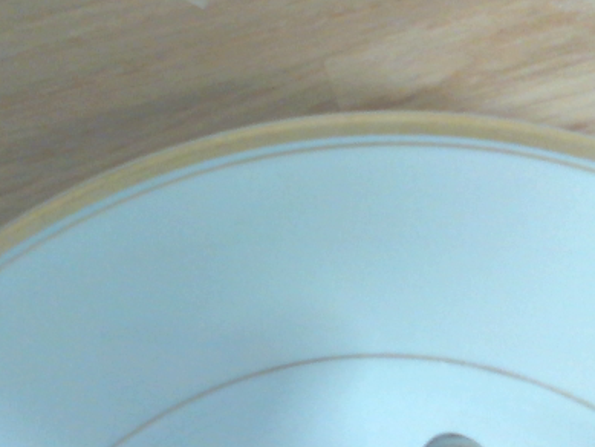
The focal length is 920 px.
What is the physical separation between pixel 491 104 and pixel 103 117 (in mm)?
79

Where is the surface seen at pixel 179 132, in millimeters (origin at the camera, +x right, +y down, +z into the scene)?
(-24, -19, 189)

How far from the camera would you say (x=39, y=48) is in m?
0.192

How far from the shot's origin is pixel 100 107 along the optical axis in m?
0.190

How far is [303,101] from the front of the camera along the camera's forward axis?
189 millimetres

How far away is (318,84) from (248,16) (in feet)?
0.067

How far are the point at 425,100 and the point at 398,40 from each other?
0.045 ft

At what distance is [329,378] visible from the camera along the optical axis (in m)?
0.181

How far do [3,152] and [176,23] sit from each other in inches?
1.75

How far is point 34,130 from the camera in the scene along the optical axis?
0.190 metres

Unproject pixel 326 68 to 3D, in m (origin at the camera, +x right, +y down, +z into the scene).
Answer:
(0.006, -0.032, 0.191)

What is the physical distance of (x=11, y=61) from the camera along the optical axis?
191 millimetres

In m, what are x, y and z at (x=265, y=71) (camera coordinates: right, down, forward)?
(-0.007, -0.031, 0.191)

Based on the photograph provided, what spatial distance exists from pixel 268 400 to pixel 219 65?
0.226 feet

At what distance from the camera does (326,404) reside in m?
0.181

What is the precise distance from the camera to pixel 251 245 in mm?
173

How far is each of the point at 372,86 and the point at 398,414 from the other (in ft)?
0.215

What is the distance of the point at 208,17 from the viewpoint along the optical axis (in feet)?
0.630
